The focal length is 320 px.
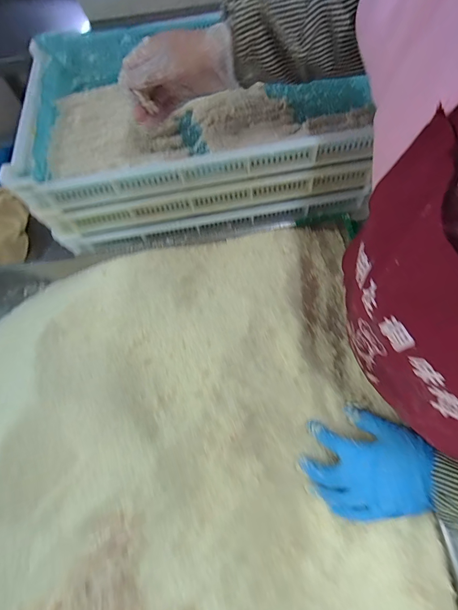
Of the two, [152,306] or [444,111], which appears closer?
[444,111]

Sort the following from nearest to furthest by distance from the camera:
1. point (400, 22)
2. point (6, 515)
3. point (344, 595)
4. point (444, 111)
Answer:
point (444, 111) → point (400, 22) → point (344, 595) → point (6, 515)

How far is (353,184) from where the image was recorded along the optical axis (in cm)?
53.3

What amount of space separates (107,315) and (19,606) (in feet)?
1.288

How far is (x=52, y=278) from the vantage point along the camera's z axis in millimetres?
656

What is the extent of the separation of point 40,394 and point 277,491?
1.218 ft

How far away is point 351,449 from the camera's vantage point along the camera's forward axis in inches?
16.06

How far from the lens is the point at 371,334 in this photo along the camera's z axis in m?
0.288

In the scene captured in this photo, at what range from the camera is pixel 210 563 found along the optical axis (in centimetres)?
40.5

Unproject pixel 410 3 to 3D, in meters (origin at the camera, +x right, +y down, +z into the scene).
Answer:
(0.149, -0.246, 0.254)

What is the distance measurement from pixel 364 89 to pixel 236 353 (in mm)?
487

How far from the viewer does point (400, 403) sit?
30.6 cm

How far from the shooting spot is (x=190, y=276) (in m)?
0.563

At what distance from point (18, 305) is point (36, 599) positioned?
18.33 inches

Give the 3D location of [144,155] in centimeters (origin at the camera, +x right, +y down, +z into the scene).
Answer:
(-13.2, -23.4, 50.6)

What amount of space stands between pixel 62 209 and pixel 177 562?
0.515 meters

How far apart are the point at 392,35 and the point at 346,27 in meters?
0.113

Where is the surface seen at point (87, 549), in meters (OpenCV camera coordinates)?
(-0.180, 0.314, 0.423)

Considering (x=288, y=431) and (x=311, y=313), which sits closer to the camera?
(x=288, y=431)

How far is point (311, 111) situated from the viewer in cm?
52.3

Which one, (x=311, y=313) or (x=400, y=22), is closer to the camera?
(x=400, y=22)

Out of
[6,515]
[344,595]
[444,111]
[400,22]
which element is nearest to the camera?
[444,111]

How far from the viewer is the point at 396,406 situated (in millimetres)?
320
